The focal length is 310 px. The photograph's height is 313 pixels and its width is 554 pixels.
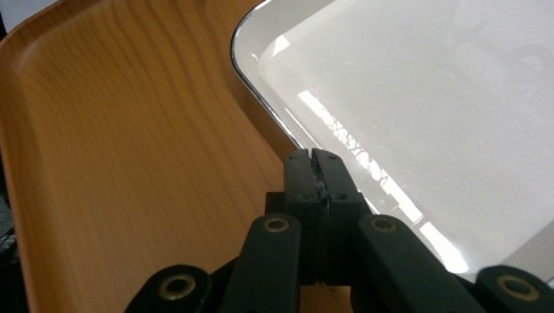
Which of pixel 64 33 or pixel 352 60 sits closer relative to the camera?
pixel 352 60

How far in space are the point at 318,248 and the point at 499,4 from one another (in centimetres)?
14.7

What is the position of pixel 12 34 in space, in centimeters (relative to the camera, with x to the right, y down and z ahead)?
(-16.5, -7.6, 19.6)

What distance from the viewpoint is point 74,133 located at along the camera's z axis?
165mm

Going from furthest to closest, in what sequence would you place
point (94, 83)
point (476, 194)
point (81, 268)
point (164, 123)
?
1. point (94, 83)
2. point (164, 123)
3. point (81, 268)
4. point (476, 194)

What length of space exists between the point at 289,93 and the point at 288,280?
10.6 cm

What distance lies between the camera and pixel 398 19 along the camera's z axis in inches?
5.93

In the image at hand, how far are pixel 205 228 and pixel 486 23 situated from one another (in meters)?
0.155

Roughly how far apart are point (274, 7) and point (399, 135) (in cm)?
8.4

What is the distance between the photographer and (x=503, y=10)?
0.140 metres

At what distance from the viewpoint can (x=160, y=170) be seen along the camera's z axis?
0.475 ft

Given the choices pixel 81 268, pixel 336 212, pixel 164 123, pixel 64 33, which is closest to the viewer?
pixel 336 212

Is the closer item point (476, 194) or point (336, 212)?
point (336, 212)

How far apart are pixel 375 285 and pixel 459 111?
95mm

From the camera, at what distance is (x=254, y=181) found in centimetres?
13.2

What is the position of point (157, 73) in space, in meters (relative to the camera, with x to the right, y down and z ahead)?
(-0.065, -0.046, 0.171)

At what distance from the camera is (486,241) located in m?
0.103

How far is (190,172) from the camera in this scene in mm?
141

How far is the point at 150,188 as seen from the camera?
14.2cm

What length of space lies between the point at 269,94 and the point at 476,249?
10.3cm

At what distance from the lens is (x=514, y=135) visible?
11.6cm

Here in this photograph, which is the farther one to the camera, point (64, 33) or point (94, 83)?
point (64, 33)

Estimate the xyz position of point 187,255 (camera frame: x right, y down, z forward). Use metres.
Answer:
(-0.036, 0.040, 0.126)
